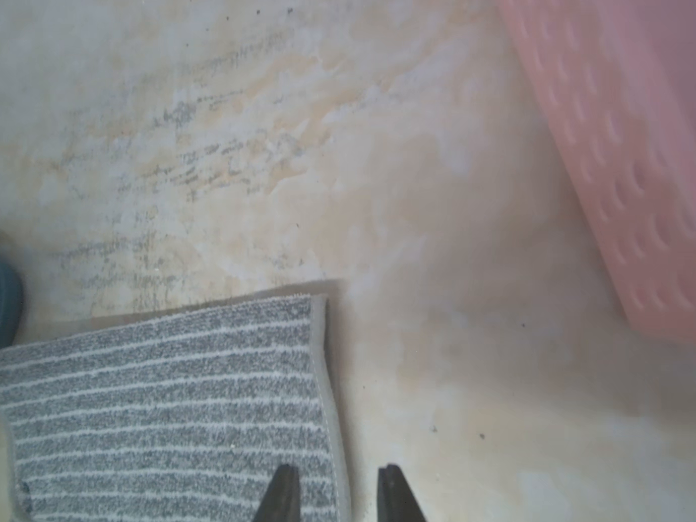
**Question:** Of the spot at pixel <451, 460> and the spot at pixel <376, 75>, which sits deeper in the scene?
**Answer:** The spot at pixel <376, 75>.

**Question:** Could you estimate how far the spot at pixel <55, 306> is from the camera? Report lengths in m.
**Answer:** 0.252 m.

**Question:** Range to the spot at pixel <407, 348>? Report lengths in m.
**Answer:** 0.157 m.

